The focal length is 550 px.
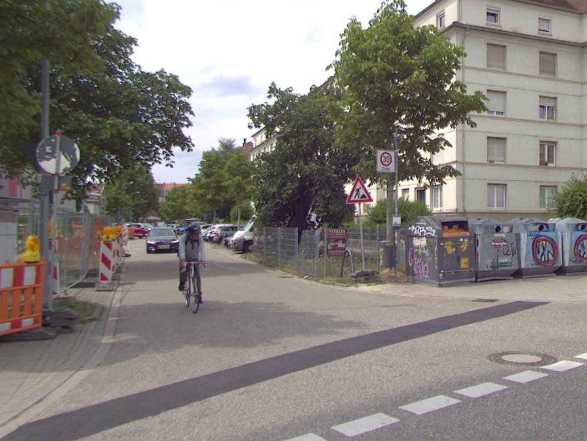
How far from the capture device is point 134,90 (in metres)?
20.3

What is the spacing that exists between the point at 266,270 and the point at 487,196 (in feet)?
64.2

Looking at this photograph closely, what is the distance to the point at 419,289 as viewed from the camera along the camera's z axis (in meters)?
13.4

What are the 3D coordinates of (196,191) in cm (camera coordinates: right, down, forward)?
(-864, -257, 5150)

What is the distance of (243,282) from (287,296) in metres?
3.95

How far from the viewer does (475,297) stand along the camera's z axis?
11622mm

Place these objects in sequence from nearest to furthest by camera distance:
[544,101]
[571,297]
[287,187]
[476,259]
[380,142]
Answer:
[571,297], [476,259], [380,142], [287,187], [544,101]

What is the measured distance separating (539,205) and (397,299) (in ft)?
93.7

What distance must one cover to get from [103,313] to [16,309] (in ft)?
4.50

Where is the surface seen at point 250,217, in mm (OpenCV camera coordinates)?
(-1956, -137, 26314)

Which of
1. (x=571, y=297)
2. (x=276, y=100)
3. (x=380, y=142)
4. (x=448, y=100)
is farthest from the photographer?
(x=276, y=100)

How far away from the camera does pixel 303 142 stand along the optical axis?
21.3 meters

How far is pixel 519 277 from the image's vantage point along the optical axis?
14546 mm

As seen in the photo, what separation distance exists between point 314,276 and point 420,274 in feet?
13.0

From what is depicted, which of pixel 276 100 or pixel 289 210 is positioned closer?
pixel 276 100

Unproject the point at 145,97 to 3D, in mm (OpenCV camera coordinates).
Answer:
(-5349, -4313, 20900)

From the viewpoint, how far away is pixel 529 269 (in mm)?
14807

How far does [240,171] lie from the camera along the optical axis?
131 ft

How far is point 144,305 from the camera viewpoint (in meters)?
11.9

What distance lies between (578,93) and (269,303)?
3494cm

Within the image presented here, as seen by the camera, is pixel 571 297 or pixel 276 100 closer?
pixel 571 297

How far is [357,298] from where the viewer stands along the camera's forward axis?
39.0ft

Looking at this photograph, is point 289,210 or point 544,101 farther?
point 544,101
